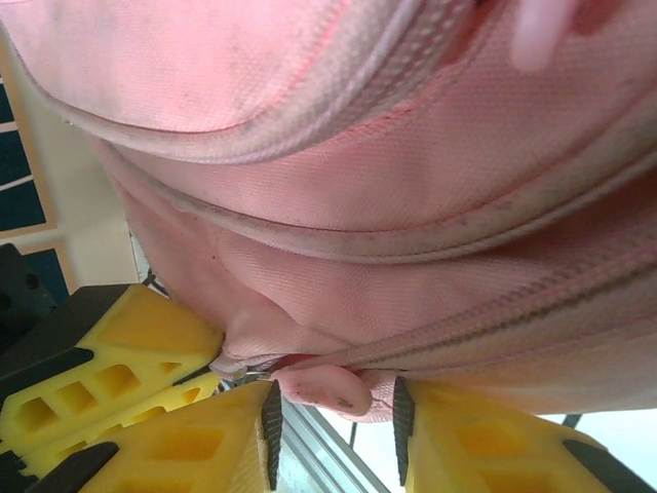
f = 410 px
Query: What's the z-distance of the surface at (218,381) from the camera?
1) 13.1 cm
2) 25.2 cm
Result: 1) 13.1 cm
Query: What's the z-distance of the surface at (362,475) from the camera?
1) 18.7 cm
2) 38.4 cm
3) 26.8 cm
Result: 3) 26.8 cm
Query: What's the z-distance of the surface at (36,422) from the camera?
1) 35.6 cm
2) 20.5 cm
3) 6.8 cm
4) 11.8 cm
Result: 4) 11.8 cm
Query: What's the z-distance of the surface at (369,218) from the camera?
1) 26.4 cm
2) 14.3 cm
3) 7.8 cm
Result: 3) 7.8 cm
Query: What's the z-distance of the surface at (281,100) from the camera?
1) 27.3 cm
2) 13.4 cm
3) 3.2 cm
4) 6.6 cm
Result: 4) 6.6 cm
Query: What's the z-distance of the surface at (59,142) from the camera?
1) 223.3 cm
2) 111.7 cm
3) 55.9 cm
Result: 3) 55.9 cm
